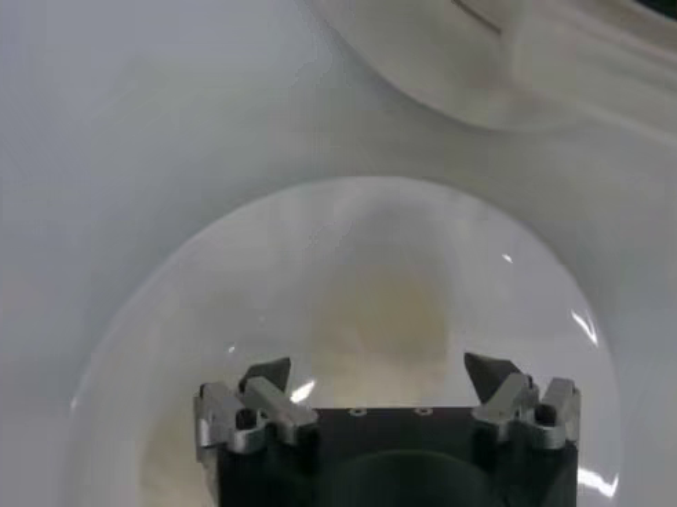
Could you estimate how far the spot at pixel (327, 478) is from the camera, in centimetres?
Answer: It's roughly 13.1 centimetres from the lens.
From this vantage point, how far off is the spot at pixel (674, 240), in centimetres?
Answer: Roughly 31.8 centimetres.
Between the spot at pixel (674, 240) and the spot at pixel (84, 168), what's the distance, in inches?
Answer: Around 15.2 inches, point to point.
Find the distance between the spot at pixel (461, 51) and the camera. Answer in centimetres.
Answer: About 27.0 centimetres.
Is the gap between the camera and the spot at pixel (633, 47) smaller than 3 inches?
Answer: no
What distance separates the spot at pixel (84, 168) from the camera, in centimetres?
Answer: Roughly 23.9 centimetres.
